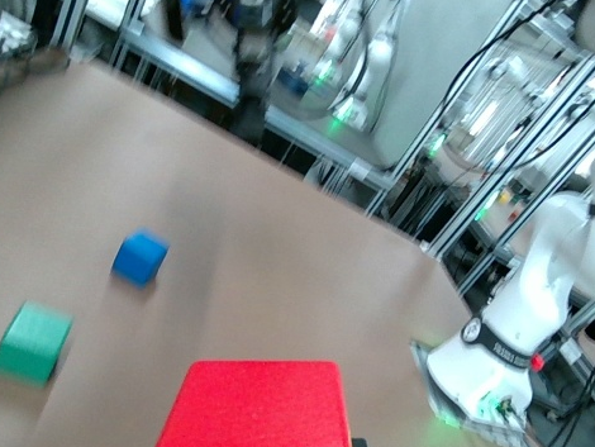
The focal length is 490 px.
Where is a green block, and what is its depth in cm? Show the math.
Location: (32, 342)
Endpoints: (18, 377), (46, 308)
Size in the image = sqrt((46 - 18)^2 + (377 - 308)^2) = 74 px
Real size: about 7.0 cm
Depth = focal length * real size / size in the image = 490 * 7.0 / 74 = 46.4 cm
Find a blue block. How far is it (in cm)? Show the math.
Location: (142, 253)
Endpoints: (129, 279), (151, 235)
Size in the image = sqrt((151 - 129)^2 + (279 - 235)^2) = 49 px
Real size: about 6.7 cm
Depth = focal length * real size / size in the image = 490 * 6.7 / 49 = 67.0 cm
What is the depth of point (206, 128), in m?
1.328
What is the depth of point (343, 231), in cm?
127.4
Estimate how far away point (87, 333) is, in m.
0.557
